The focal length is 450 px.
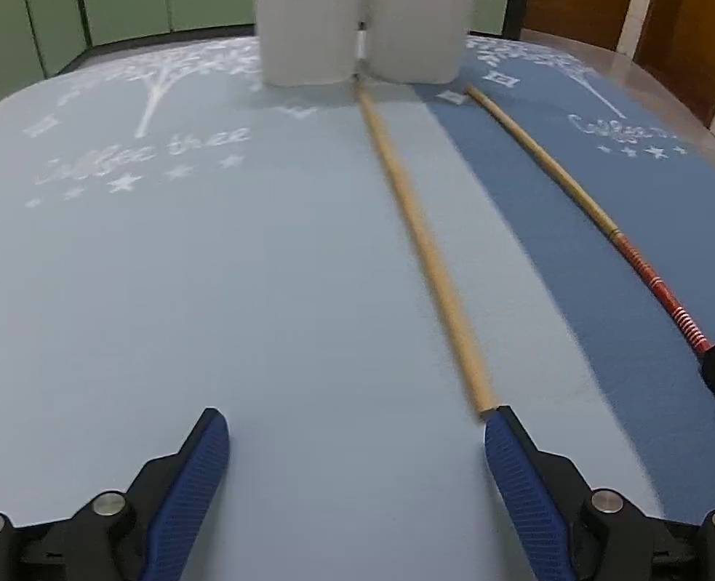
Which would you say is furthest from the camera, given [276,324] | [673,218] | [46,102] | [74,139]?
[46,102]

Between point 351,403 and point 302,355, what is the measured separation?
2.3 centimetres

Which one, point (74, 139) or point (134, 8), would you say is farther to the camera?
point (134, 8)

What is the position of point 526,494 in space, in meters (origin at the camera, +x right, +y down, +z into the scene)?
(0.037, 0.044, 0.085)

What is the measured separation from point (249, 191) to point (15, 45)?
1.822 m

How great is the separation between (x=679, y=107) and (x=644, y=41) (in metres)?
0.672

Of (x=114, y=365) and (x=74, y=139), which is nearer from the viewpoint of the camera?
(x=114, y=365)

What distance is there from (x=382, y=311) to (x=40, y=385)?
5.00 inches

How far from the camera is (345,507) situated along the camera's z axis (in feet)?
0.366

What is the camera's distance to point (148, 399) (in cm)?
12.8

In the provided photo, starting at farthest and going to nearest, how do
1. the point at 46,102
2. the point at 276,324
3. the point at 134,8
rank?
the point at 134,8
the point at 46,102
the point at 276,324

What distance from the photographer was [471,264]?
0.173 m

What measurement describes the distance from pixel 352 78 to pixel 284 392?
23.1 centimetres

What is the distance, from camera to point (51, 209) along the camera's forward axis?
0.609ft

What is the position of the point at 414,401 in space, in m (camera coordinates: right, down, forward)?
(0.018, 0.034, 0.134)

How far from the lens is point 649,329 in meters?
0.156

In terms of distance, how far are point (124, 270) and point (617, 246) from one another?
220 millimetres

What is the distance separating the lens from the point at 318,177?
0.671 ft

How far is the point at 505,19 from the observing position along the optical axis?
5.712 ft

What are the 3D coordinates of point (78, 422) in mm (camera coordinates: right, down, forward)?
(-91, 42, 120)

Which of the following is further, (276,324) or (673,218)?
(673,218)

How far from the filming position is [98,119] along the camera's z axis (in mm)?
245

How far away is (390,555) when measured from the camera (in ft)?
0.338
